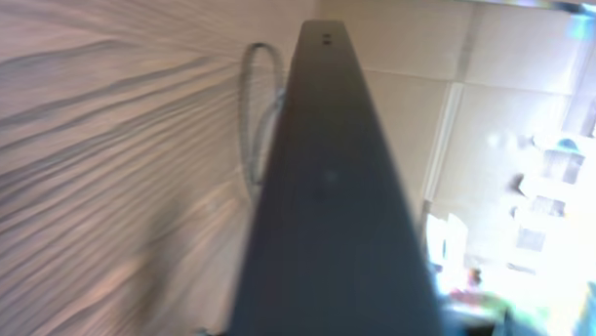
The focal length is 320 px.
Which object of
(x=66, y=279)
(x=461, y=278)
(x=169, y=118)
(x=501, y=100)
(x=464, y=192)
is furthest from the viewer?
(x=461, y=278)

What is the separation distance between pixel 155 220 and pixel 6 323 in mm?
97

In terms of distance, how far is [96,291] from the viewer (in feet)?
0.528

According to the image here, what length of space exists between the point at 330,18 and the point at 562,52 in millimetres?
662

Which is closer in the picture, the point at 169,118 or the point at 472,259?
the point at 169,118

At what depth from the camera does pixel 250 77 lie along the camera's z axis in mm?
377

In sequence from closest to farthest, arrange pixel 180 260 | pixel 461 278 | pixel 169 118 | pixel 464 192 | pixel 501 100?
pixel 169 118
pixel 180 260
pixel 501 100
pixel 464 192
pixel 461 278

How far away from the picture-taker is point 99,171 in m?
0.152

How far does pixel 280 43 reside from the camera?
517mm

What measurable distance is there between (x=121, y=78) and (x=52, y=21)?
42 mm

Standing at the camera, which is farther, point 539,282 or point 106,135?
point 539,282

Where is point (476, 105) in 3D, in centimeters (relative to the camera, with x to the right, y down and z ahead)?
(53.6, -18.9, 94.7)

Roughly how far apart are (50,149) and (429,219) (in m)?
1.094

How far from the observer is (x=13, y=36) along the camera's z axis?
4.10 inches

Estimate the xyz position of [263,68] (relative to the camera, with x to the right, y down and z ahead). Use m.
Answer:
(-0.047, -0.135, 0.434)

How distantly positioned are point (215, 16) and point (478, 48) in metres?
0.906

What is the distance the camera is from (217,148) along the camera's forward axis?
0.304 meters

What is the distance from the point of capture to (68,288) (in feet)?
0.467

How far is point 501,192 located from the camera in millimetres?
1003

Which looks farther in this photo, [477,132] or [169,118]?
[477,132]

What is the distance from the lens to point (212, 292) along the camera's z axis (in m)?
0.350

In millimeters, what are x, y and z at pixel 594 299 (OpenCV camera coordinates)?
(1004, 444, 1060)

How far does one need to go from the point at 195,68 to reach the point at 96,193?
121 millimetres
